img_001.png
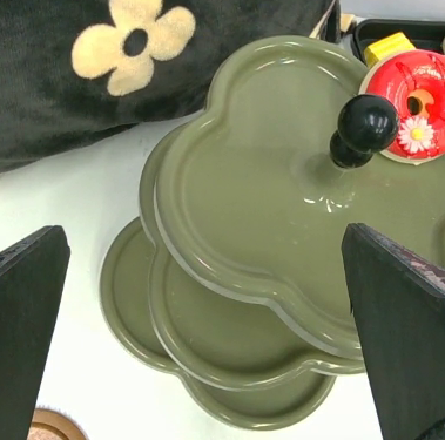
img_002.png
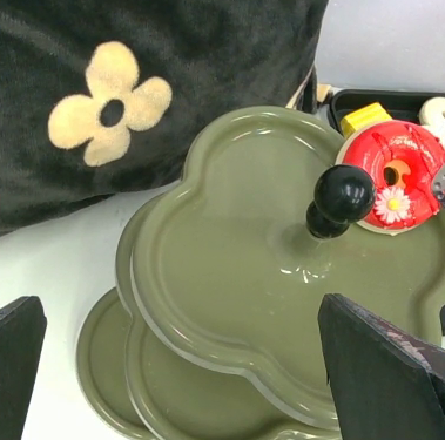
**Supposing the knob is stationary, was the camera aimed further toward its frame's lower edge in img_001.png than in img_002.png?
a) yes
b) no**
a

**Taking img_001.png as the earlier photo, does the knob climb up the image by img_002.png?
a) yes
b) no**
b

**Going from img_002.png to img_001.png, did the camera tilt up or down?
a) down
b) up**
a

